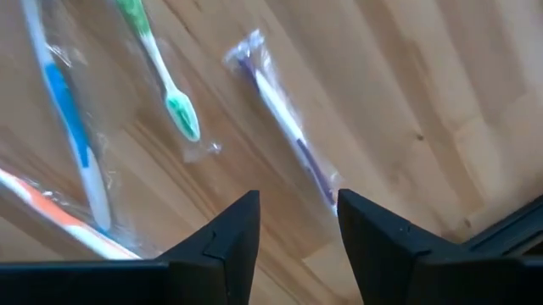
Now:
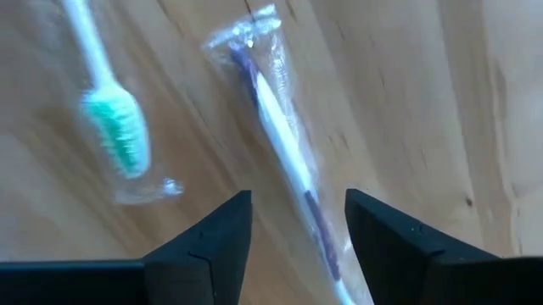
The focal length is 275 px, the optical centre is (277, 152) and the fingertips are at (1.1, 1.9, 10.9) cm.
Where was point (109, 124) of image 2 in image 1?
[177, 112]
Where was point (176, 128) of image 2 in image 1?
[213, 110]
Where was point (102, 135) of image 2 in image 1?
[174, 119]
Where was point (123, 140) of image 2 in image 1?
[185, 120]
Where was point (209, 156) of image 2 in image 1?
[234, 125]
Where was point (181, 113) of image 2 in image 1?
[214, 101]
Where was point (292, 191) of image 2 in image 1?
[288, 140]
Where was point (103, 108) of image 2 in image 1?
[172, 103]
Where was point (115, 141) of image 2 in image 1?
[182, 121]
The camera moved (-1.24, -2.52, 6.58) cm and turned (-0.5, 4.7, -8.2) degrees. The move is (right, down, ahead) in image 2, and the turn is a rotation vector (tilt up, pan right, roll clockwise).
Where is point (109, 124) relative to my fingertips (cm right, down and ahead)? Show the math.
In image 1: (177, 112)
Lens distortion: small
With the camera's turn undone = (177, 112) rotated by (0.5, -4.7, 8.2) degrees = (158, 92)
Shift in x = 158 − 109 = 49 px
Pixels from centre = 158 − 277 = -119 px
Depth = (focal length × move right − pixels from centre × move ahead) / shift = (275 × (-1.24) − (-119) × 6.58) / 49 = (-341 − (-783.02)) / 49 = 442.02 / 49 = 9.0 cm
Right of the camera = (x − centre x) × depth / focal length = (109 − 277) × 9.0 / 275 = -5.5 cm
Down from the camera = (y − centre y) × depth / focal length = (124 − 152) × 9.0 / 275 = -0.9 cm
From the fingertips = (right, down, depth) − fingertips = (-5.5, -0.9, 9.0) − (1.1, 1.9, 10.9) = (-6.6, -2.8, -1.9) cm
Would the fingertips close on that exact spot? no
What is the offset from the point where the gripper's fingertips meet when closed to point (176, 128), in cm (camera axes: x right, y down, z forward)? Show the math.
In image 1: (213, 110)
Lens distortion: small
With the camera's turn undone = (213, 110) rotated by (0.5, -4.7, 8.2) degrees = (196, 96)
Shift in y = 96 − 128 = -32 px
Pixels from centre = 96 − 152 = -56 px
Depth = (focal length × move down − pixels from centre × move ahead) / shift = (275 × (-2.52) − (-56) × 6.58) / (-32) = (-693 − (-368.48)) / (-32) = -324.52 / (-32) = 10.1 cm
Right of the camera = (x − centre x) × depth / focal length = (176 − 277) × 10.1 / 275 = -3.7 cm
Down from the camera = (y − centre y) × depth / focal length = (128 − 152) × 10.1 / 275 = -0.9 cm
From the fingertips = (right, down, depth) − fingertips = (-3.7, -0.9, 10.1) − (1.1, 1.9, 10.9) = (-4.8, -2.8, -0.8) cm
Would the fingertips close on that exact spot? no
